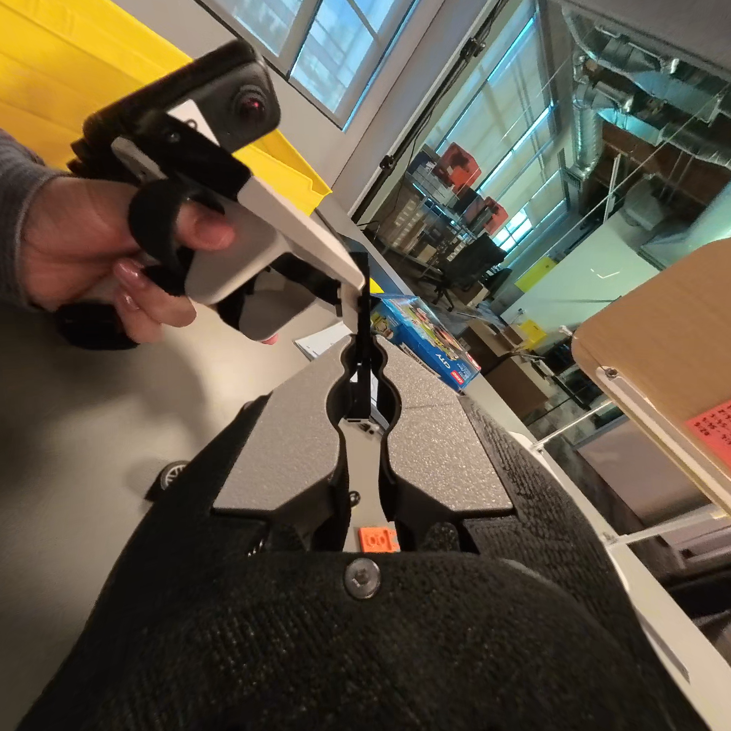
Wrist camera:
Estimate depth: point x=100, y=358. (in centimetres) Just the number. 17.5
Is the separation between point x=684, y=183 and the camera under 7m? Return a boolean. True
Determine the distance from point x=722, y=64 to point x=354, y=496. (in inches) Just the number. 129.6
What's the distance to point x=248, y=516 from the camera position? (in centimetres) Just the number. 6.4
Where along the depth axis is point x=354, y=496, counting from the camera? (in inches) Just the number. 8.0
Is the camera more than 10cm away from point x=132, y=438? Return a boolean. True
